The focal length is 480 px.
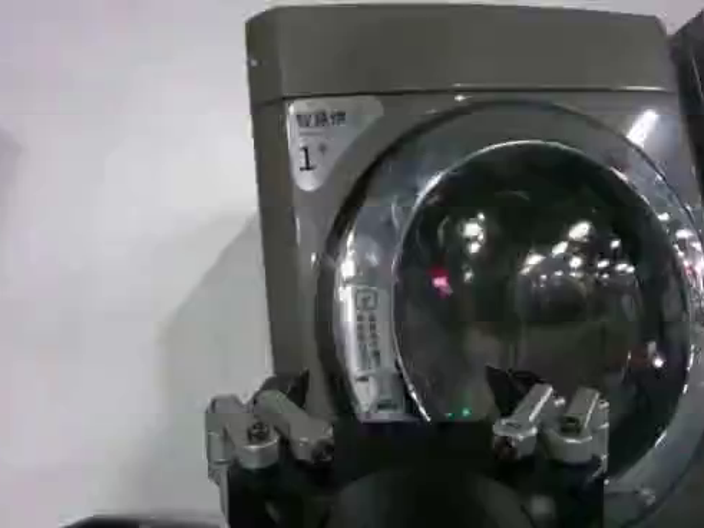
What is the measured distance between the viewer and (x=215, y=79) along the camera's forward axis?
1.407 meters

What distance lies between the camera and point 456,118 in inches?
23.82

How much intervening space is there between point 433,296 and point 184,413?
34.11 inches

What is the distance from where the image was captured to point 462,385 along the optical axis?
606 mm

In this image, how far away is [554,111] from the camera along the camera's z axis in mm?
634

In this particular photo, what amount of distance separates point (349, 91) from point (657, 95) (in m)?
0.491

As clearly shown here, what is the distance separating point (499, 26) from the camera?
669 mm

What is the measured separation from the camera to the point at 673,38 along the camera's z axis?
81.4cm

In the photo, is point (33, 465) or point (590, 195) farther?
point (33, 465)

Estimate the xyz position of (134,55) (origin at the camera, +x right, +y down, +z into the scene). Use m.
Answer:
(-0.622, -0.598, 1.397)

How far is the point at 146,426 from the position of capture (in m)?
1.204

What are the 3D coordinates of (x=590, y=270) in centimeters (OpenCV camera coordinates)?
(34.2, 0.9, 65.7)

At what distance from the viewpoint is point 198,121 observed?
1.374 m

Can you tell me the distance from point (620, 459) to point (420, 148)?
458mm

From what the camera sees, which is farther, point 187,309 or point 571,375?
point 187,309

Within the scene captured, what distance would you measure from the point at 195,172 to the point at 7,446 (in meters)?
0.813

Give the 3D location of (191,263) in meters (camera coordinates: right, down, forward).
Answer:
(-0.427, -0.002, 1.293)

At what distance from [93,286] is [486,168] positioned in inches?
42.45

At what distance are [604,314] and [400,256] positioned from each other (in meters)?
0.326

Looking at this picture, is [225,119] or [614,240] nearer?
[614,240]

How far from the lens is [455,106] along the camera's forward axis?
0.627 metres
